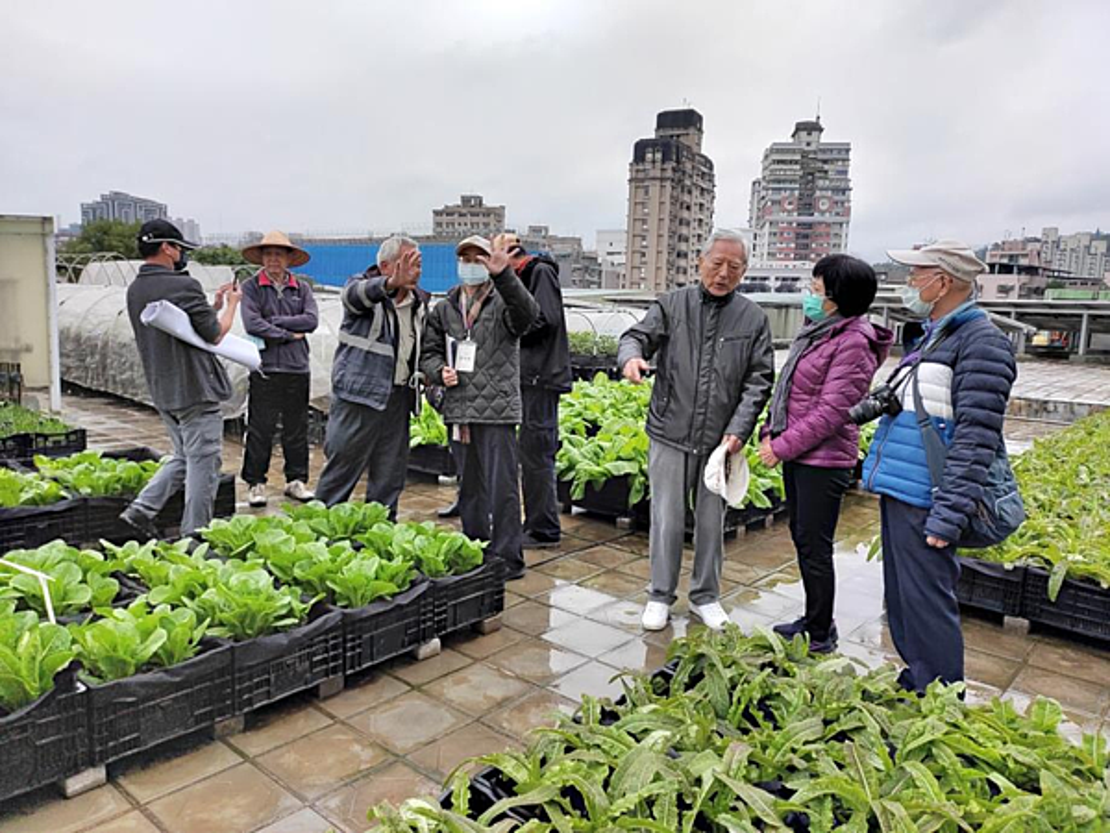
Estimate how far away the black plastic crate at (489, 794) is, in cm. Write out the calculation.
Edge pixels: (439, 800), (540, 809)
Real span ~ 23.0 cm
Apparent span = sqrt((540 - 439)**2 + (809 - 800)**2) = 101 px
Focal length ~ 810 px
Distance = focal length * real span / apparent span = 810 * 23.0 / 101 = 184.5 cm
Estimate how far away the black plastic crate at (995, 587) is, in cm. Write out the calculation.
Edge pixels: (956, 583), (1022, 595)
Real span ~ 32.0 cm
Apparent span = sqrt((1022 - 956)**2 + (595 - 583)**2) = 67 px
Distance = focal length * real span / apparent span = 810 * 32.0 / 67 = 386.9 cm
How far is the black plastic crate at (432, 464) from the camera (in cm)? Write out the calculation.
Edge pixels: (408, 462), (456, 463)
Real span ~ 37.1 cm
Apparent span = sqrt((456 - 408)**2 + (463 - 462)**2) = 48 px
Distance = focal length * real span / apparent span = 810 * 37.1 / 48 = 626.1 cm
